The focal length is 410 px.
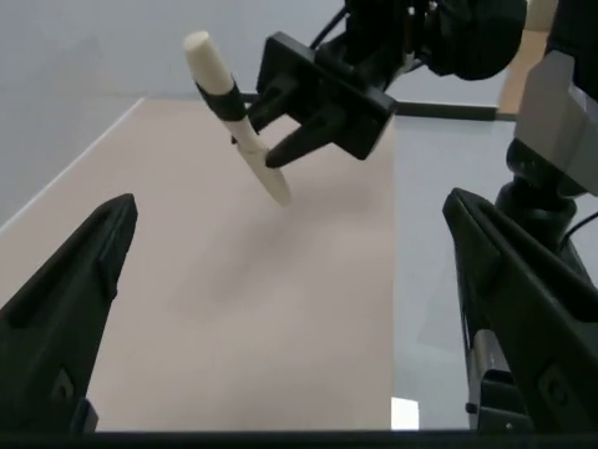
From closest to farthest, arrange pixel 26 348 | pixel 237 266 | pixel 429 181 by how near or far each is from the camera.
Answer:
pixel 26 348 → pixel 237 266 → pixel 429 181

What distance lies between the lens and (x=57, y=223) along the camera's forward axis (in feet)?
1.96

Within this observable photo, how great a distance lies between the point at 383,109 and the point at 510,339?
0.881 feet

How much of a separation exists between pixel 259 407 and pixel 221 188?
0.39 meters

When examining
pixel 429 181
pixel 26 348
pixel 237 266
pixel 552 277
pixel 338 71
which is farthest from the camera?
pixel 429 181

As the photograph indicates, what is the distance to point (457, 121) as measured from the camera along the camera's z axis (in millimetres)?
2319

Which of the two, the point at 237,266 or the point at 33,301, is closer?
the point at 33,301

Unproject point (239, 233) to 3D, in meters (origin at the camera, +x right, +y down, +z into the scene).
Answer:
(-0.088, 0.014, 0.594)

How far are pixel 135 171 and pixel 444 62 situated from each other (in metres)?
0.55

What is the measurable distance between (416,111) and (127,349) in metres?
2.17

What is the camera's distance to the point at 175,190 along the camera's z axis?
679 mm

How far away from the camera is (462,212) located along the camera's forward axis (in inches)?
4.94

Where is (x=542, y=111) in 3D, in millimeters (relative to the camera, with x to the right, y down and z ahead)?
(229, -106, 405)

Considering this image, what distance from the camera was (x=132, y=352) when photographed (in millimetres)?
433

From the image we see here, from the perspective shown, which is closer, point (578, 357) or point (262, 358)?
point (578, 357)

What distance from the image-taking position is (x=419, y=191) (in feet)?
6.13

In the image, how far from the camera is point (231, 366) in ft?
1.40

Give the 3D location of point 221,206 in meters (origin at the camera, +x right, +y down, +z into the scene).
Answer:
(-0.126, -0.029, 0.644)

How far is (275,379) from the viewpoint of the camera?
1.374 ft

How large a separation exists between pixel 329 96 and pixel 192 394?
1.031ft

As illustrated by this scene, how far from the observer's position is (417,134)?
2212 millimetres

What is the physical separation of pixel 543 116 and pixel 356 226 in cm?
28.2
